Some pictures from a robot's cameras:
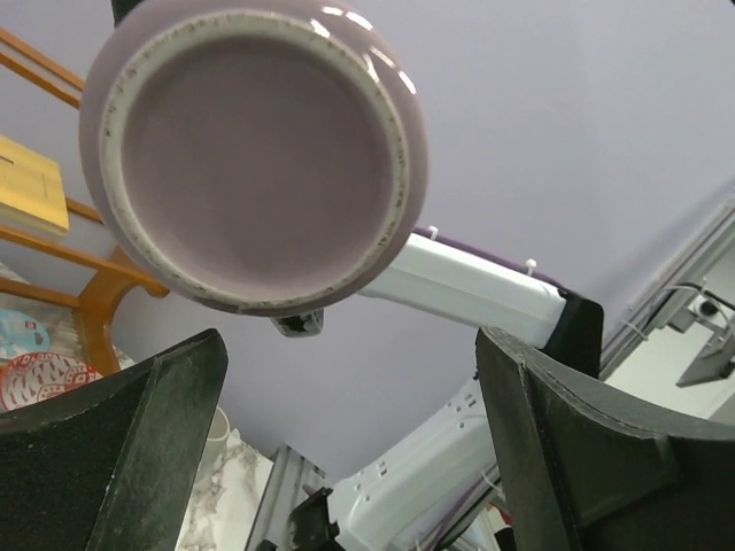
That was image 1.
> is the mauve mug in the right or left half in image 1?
left
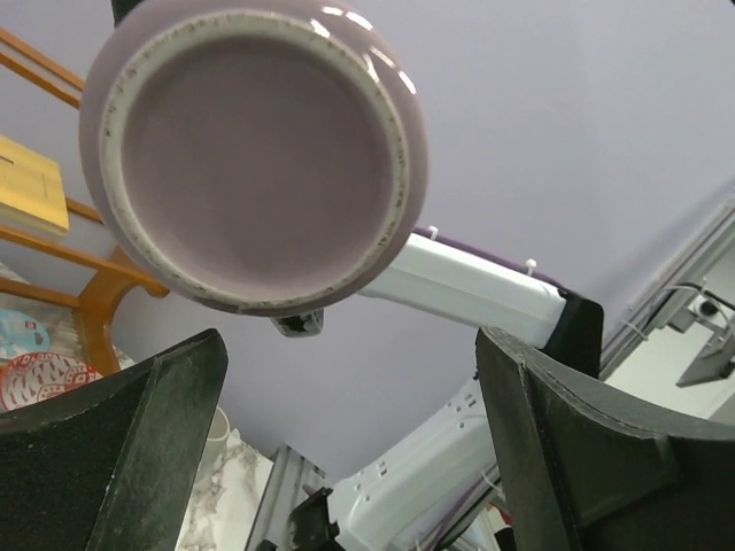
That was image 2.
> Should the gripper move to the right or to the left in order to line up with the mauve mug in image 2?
left
